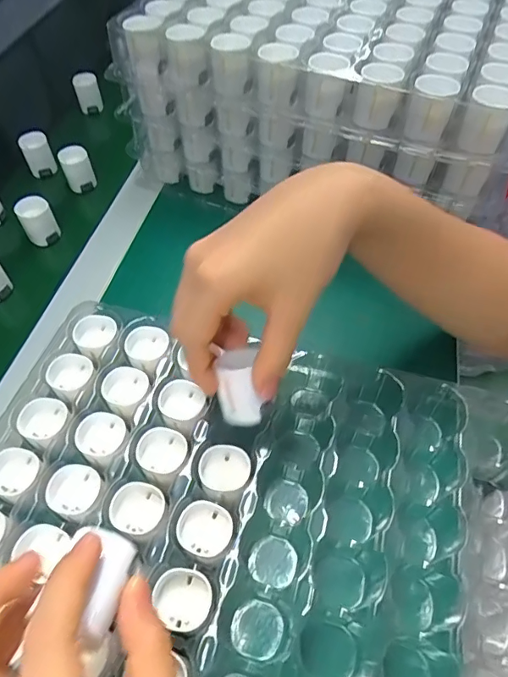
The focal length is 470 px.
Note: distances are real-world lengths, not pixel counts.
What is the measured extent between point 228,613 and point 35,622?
0.463ft

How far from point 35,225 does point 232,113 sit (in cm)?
21.3

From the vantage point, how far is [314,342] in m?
0.415

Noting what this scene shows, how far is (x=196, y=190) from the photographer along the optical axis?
481 mm

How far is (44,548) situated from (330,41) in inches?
16.23

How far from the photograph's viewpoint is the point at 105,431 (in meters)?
0.308

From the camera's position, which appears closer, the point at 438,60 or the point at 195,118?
the point at 438,60

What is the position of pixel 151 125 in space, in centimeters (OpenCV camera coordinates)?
(-9.6, -19.9, 44.1)

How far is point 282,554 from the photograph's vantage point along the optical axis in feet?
0.948

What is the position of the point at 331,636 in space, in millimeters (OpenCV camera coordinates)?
(43, 167, 263)

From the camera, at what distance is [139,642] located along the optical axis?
18.2 cm

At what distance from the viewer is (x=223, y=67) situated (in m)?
0.369

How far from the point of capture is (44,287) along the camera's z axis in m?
0.481

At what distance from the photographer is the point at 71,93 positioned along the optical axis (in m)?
0.586

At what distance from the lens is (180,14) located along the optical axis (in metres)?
0.395

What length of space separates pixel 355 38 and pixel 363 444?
314mm

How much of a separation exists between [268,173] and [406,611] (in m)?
0.352

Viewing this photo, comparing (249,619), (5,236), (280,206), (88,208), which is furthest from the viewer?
(88,208)

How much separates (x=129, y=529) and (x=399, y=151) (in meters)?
0.317

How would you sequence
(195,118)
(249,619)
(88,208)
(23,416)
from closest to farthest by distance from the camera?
1. (249,619)
2. (23,416)
3. (195,118)
4. (88,208)

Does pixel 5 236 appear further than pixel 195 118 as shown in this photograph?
Yes

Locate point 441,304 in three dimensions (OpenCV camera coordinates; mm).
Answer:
(121, -22, 305)

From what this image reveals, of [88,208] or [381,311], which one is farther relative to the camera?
[88,208]
